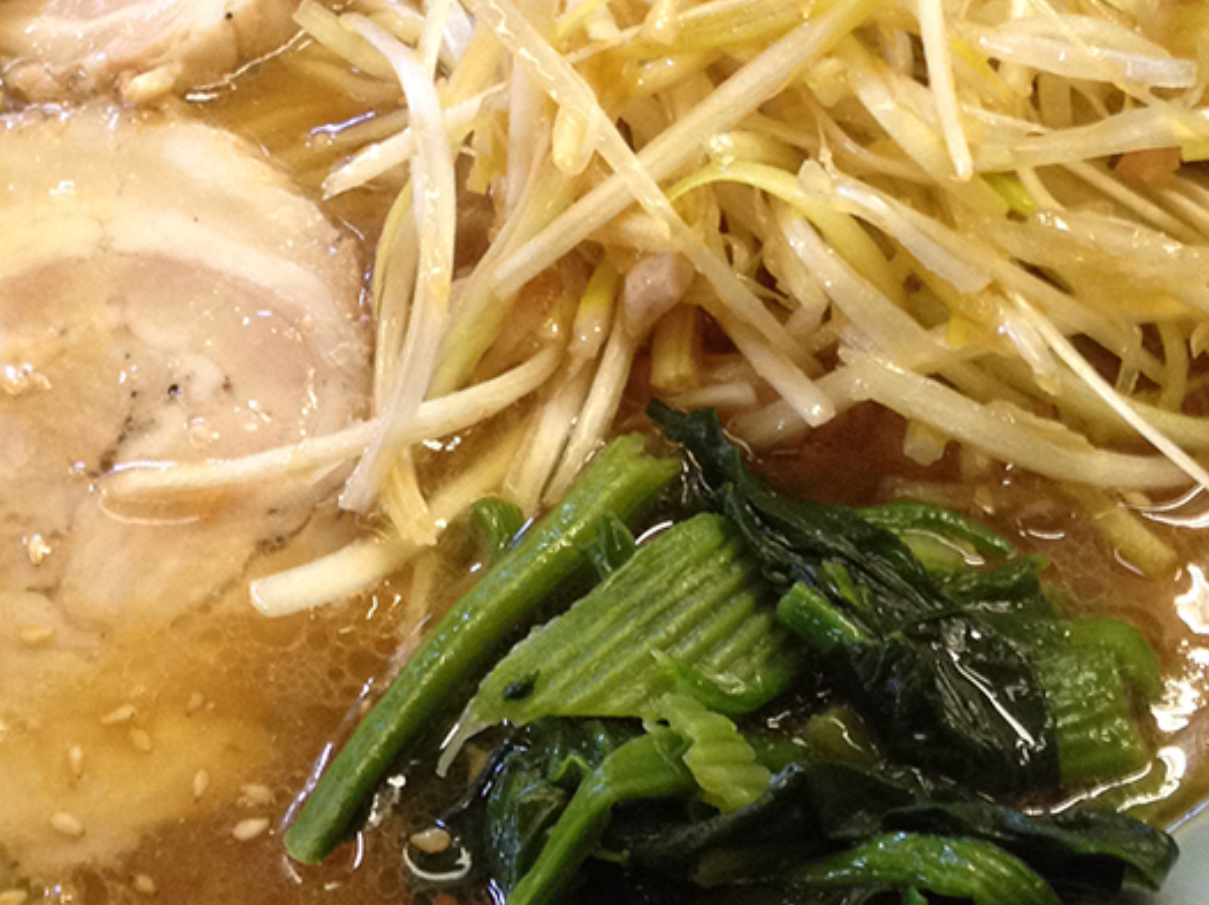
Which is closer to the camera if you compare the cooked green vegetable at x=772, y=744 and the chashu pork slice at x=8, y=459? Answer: The cooked green vegetable
